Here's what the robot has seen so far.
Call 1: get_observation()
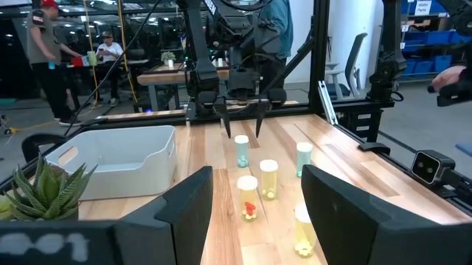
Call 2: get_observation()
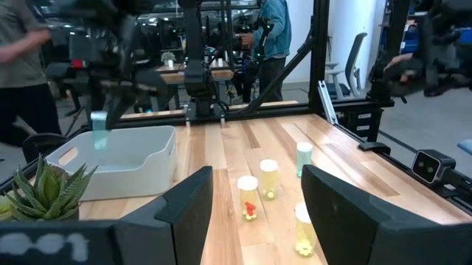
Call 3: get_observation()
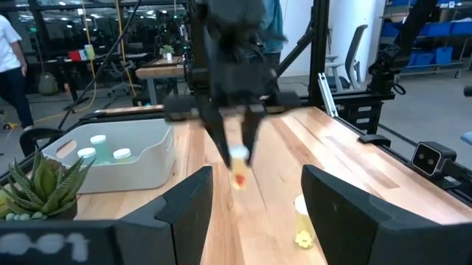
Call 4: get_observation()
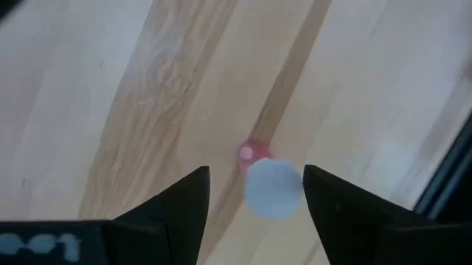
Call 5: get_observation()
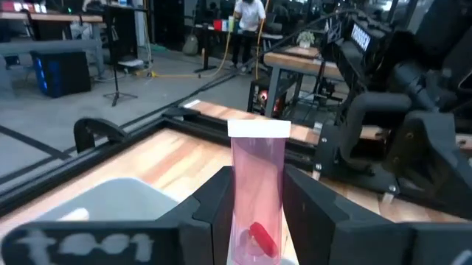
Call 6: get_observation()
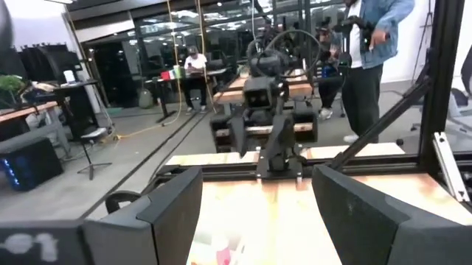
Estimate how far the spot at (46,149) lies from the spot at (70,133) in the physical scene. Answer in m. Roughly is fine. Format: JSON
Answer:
{"value_m": 0.94}
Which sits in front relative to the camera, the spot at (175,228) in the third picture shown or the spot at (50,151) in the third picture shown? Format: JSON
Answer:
{"value": "spot at (175,228) in the third picture shown"}
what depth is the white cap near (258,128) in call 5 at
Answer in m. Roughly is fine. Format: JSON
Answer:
{"value_m": 0.09}
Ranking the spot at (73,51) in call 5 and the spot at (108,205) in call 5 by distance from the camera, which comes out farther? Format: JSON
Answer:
{"value": "spot at (73,51) in call 5"}
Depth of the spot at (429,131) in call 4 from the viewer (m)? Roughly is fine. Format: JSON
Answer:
{"value_m": 0.18}
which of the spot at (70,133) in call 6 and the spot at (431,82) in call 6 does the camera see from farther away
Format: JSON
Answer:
{"value": "spot at (70,133) in call 6"}
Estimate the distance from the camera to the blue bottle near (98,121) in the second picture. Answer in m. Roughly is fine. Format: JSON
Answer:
{"value_m": 0.39}
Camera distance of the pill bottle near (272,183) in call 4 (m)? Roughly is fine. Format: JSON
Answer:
{"value_m": 0.11}
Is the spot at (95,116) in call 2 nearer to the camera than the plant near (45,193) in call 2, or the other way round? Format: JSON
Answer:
{"value": "plant near (45,193) in call 2"}
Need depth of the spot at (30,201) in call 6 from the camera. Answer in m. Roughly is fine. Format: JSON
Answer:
{"value_m": 2.40}
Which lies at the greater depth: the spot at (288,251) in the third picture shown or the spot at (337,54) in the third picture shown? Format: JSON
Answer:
{"value": "spot at (337,54) in the third picture shown"}
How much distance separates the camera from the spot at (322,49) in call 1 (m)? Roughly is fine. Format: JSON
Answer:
{"value_m": 0.72}
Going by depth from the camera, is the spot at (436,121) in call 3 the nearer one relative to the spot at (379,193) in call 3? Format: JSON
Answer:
{"value": false}
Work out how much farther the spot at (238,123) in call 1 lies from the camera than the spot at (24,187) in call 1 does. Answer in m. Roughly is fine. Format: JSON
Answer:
{"value_m": 0.45}
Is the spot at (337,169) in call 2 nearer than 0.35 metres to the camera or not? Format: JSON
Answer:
{"value": false}
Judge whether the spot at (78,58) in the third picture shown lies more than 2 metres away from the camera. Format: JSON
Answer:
{"value": true}
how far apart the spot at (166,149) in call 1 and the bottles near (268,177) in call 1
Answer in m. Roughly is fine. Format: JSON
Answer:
{"value_m": 0.18}
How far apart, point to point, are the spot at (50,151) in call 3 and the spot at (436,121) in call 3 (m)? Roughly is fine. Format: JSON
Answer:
{"value_m": 3.31}
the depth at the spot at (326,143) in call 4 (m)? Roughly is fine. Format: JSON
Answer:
{"value_m": 0.18}
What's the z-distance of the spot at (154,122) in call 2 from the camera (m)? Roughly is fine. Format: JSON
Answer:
{"value_m": 0.75}
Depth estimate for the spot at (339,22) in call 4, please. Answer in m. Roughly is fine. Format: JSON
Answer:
{"value_m": 0.16}
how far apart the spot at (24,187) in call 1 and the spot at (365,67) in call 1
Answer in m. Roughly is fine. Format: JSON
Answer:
{"value_m": 3.72}
